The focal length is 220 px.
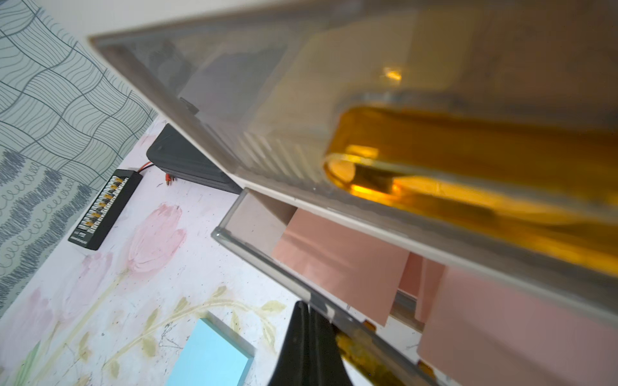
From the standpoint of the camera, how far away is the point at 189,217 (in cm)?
33.9

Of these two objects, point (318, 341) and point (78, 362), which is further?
point (78, 362)

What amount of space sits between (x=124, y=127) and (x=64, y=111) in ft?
0.331

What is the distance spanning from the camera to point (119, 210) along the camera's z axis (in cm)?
40.0

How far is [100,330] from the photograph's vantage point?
0.296m

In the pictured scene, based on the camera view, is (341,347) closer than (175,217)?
Yes

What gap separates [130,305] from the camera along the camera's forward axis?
29.8 cm

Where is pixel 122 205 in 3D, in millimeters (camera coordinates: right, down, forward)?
(-342, 28, 404)

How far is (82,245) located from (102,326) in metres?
0.148

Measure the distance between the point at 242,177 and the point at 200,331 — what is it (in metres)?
0.222

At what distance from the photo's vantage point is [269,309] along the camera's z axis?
9.28 inches

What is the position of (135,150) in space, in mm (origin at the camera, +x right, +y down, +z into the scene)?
(-387, -83, 493)

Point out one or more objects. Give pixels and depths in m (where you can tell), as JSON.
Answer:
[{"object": "black connector strip", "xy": [103, 206], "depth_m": 0.400}, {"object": "gold handle", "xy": [467, 167]}]

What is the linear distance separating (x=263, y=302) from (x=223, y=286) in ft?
0.193

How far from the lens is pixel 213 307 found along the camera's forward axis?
25.8cm

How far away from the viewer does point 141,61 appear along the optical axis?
58mm

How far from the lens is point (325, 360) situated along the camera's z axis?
65 mm
